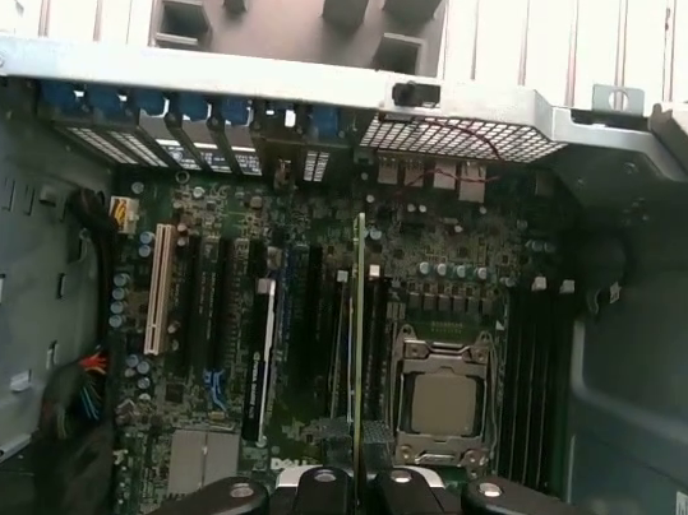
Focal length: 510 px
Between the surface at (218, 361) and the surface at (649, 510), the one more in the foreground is the surface at (649, 510).
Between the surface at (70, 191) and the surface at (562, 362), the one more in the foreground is the surface at (70, 191).
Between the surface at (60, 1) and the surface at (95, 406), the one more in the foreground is the surface at (95, 406).
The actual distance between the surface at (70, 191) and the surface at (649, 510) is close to 366 millimeters.
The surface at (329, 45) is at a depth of 370 millimeters.
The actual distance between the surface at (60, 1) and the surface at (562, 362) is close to 448 millimeters.
